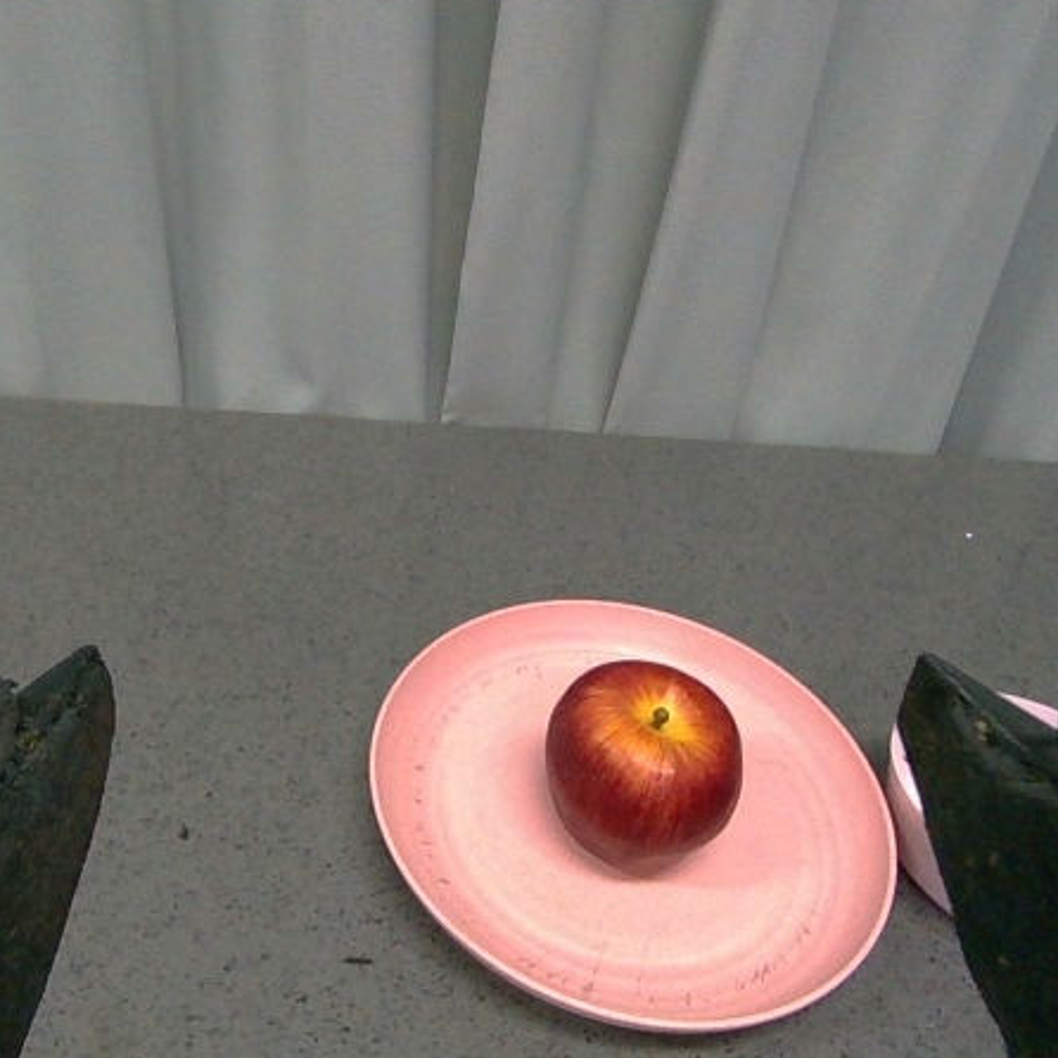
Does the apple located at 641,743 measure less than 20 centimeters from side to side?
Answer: Yes
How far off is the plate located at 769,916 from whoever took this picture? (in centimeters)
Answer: 38.8 centimeters or so.
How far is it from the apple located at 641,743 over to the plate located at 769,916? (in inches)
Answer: It's about 3.8 inches.
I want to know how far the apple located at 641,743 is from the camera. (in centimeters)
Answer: Roughly 37.0 centimeters from the viewpoint.
